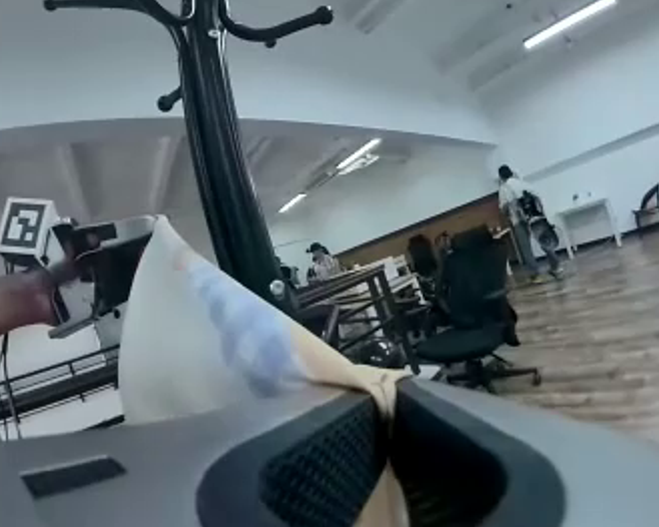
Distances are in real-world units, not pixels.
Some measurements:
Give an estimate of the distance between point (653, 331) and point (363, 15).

3.65 metres.

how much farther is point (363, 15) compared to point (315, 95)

0.32 metres.

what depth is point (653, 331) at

1.21 metres.

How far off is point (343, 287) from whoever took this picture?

1.96 metres.

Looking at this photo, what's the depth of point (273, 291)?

0.24 metres.

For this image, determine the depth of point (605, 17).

2.16 metres.

